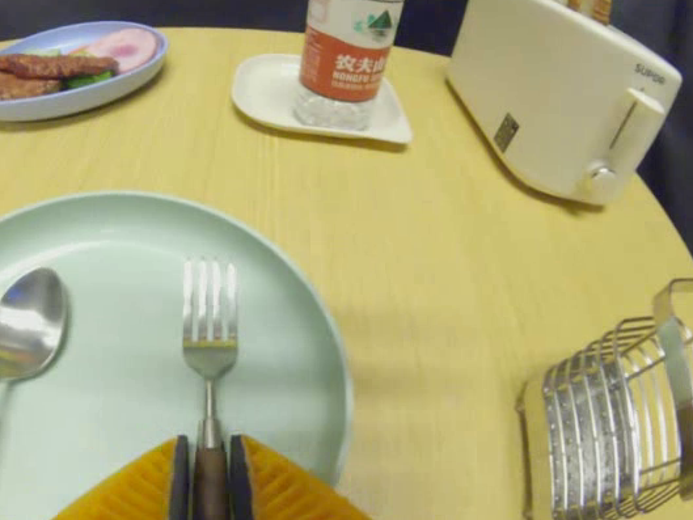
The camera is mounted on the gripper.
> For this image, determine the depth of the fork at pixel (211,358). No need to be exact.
0.16 metres
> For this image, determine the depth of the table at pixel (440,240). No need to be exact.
0.25 metres
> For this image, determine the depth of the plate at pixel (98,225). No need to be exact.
0.18 metres
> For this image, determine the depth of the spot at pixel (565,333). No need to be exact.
0.23 metres
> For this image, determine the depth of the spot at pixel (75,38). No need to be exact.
0.33 metres
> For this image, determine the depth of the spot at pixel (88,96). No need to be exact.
0.25 metres
